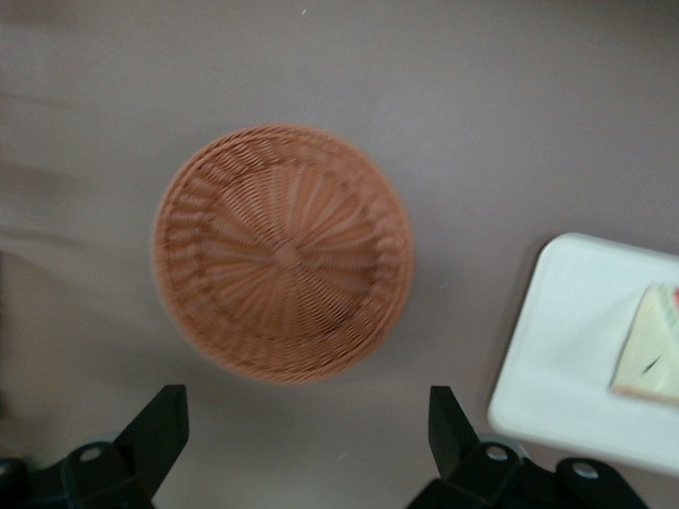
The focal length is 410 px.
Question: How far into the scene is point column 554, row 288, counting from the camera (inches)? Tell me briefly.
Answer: Point column 554, row 288 lies at roughly 19.7 inches from the camera.

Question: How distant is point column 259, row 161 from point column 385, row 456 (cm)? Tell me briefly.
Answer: Point column 385, row 456 and point column 259, row 161 sit about 42.0 centimetres from each other.

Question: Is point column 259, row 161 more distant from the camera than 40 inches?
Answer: no

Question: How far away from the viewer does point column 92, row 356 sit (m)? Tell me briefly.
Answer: Point column 92, row 356 appears at a camera distance of 0.554 metres.

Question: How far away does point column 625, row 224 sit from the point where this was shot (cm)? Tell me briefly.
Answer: The camera sees point column 625, row 224 at a depth of 48.7 centimetres.

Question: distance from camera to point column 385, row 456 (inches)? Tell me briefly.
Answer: The z-distance from the camera to point column 385, row 456 is 21.9 inches.

